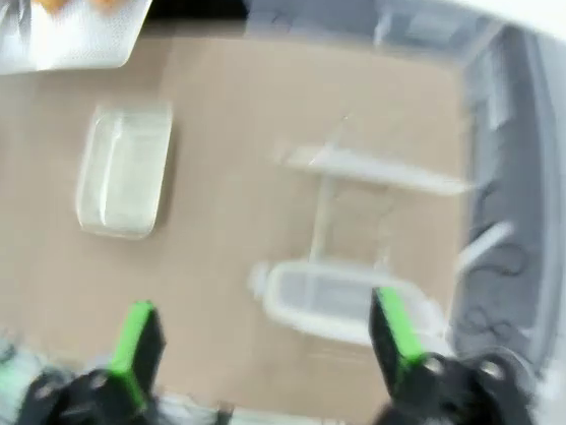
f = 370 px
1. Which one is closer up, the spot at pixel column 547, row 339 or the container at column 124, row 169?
the container at column 124, row 169
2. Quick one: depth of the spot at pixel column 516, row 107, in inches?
60.6 in
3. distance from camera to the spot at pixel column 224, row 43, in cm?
55.9 cm
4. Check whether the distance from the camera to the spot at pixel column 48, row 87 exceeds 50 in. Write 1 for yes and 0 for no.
0
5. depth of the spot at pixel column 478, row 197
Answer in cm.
148.9 cm
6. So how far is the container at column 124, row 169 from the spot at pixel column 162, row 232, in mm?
118 mm
